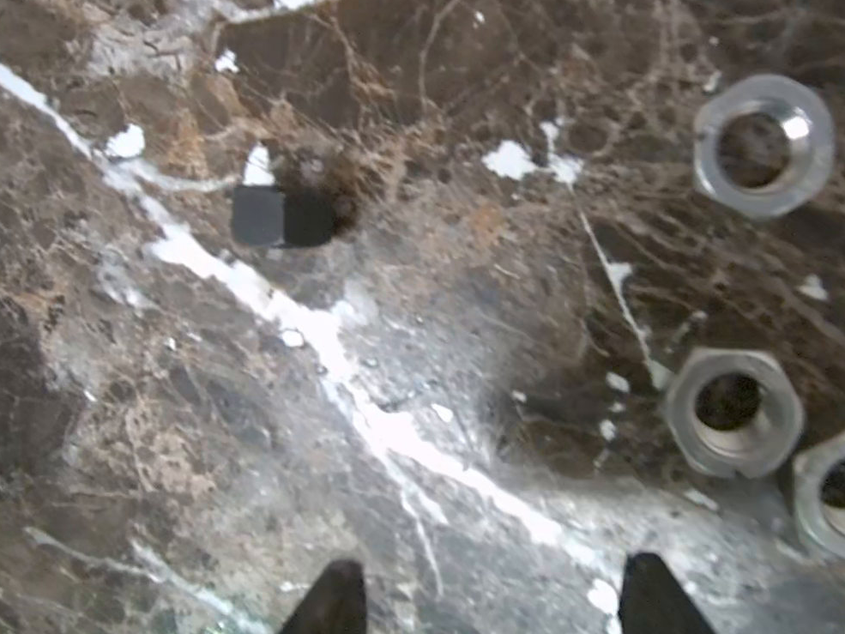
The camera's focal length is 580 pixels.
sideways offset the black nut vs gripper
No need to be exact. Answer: Looks like 0.04 m to the left.
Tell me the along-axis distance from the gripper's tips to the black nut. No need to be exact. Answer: Approximately 0.05 m.
